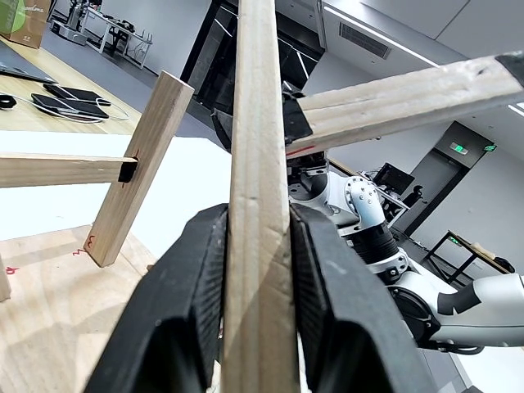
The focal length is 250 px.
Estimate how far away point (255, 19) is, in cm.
11.7
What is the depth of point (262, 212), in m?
0.082
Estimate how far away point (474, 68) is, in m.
0.144
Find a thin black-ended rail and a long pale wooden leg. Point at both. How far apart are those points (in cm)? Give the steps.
Thin black-ended rail: pixel (56, 169), depth ≈ 19.3 cm
Long pale wooden leg: pixel (255, 98), depth ≈ 10.2 cm
Difference across the image ≈ 15.7 cm
Depth difference = 19.3 − 10.2 = 9.1 cm
Distance = √(difference across the image² + depth difference²) = √(15.7² + 9.1²) = 18.1 cm
